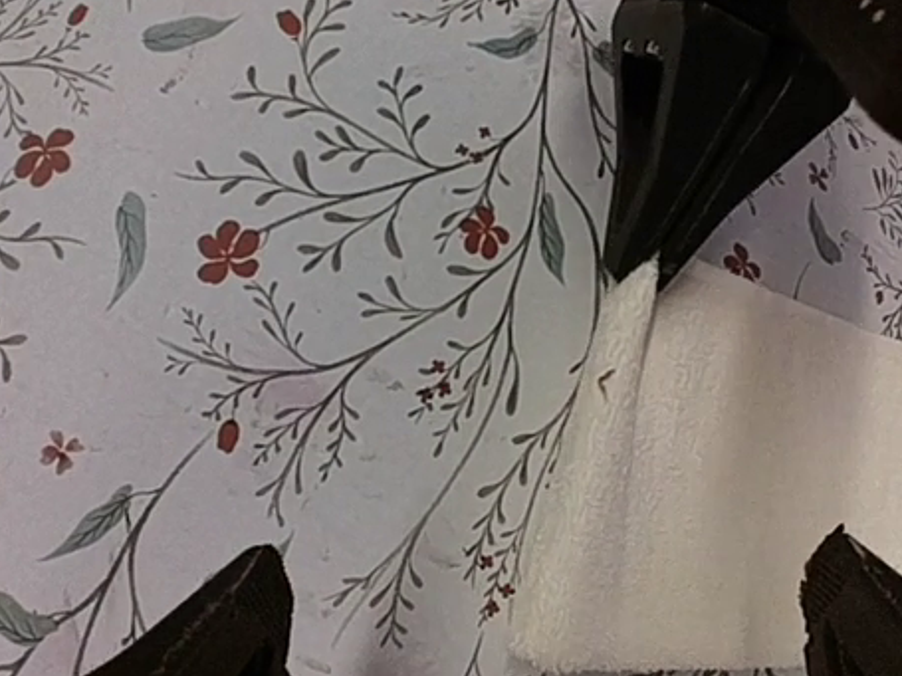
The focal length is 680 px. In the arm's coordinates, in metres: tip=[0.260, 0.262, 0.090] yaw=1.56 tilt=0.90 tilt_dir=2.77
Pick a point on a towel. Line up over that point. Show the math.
Towel: at (742, 423)
Going straight down, the gripper lands at: (425, 548)
Gap right in the image ≈ 0.098 m
Gap up in the image ≈ 0.034 m
Image right, in the arm's axes = (cos(yaw), sin(yaw)) = (cos(1.56), sin(1.56)) = (0.011, 1.000)
Image up, in the arm's axes = (-sin(yaw), cos(yaw)) = (-1.000, 0.011)
Move = gap right * image right + gap up * image up = 0.098 * (0.011, 1.000) + 0.034 * (-1.000, 0.011) = (-0.033, 0.098) m
Target = tip + move = (0.260, 0.262) + (-0.033, 0.098) = (0.227, 0.360) m
Length of the move = sqrt((-0.033)^2 + 0.098^2) = 0.103 m
Lined up to begin with (within 0.02 m)? 0.103 >= 0.02, so no
